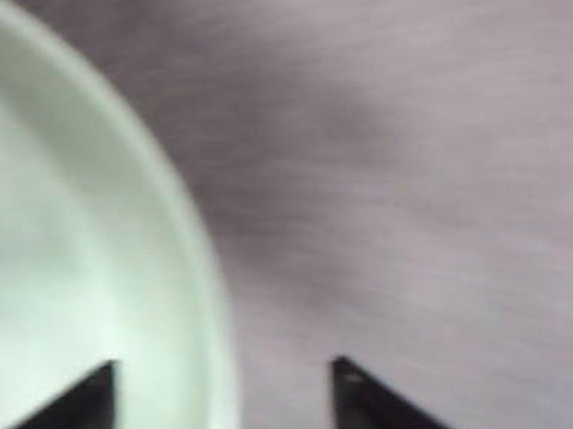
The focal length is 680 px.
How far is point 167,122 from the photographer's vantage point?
171 millimetres

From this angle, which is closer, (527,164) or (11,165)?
(11,165)

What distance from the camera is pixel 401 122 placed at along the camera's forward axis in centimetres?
17.8

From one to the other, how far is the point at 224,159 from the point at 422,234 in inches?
2.18

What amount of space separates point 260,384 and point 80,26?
10.3cm

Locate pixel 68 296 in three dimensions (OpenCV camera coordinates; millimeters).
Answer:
(-54, 20, 165)

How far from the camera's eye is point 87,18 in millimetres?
166

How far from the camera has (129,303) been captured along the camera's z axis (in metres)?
0.16

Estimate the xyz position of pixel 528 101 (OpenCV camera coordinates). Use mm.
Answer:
(61, -29, 181)

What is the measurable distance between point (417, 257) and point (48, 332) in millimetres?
97

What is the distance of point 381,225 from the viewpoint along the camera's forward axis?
0.592 feet

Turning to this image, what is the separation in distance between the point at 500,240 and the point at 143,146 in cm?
9.7

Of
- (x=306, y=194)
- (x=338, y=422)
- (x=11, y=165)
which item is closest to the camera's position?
(x=338, y=422)

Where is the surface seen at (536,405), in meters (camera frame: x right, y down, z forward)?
(0.067, 0.052, 0.190)

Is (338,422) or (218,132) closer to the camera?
(338,422)

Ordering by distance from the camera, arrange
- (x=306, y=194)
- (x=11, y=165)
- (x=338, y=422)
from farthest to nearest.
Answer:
(x=306, y=194) > (x=11, y=165) > (x=338, y=422)

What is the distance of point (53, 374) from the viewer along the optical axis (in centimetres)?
16.7

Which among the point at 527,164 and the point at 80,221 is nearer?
the point at 80,221

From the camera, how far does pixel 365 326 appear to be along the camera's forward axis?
0.18 metres

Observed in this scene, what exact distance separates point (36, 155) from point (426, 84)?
0.10 metres

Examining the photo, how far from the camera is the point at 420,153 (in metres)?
0.18

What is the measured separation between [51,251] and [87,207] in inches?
0.63

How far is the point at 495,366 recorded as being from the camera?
18.7cm
